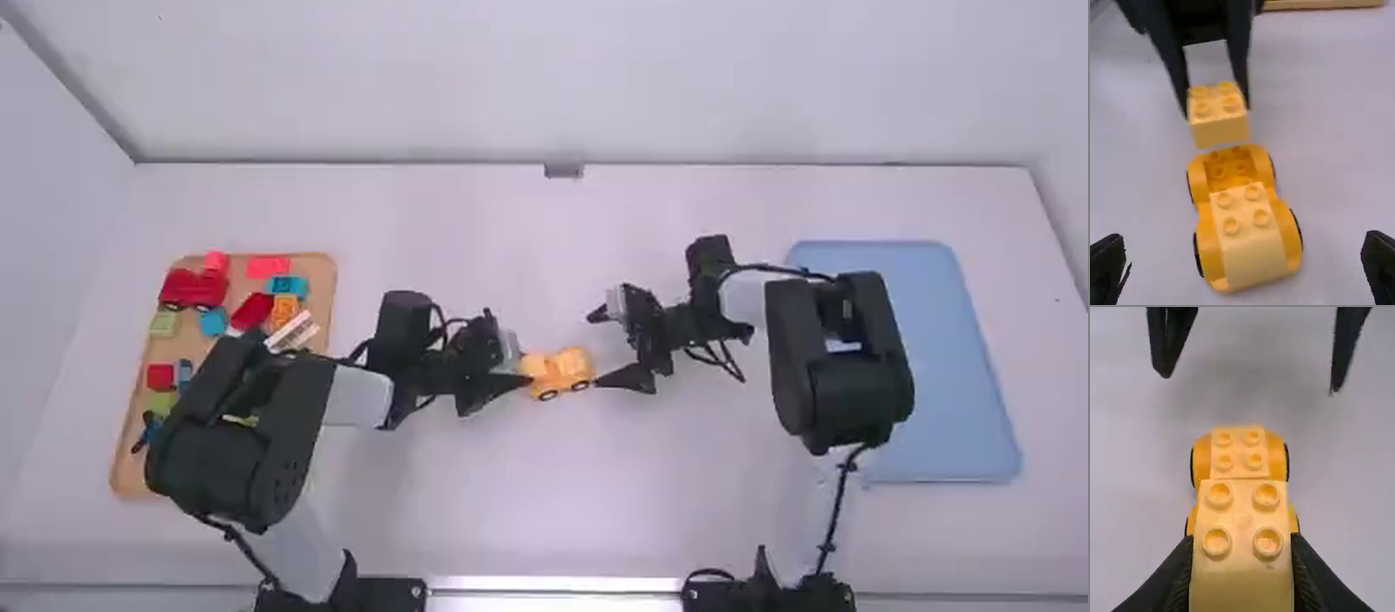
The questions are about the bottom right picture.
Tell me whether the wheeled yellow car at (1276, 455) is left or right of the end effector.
Right
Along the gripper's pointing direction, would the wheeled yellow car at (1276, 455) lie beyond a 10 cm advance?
No
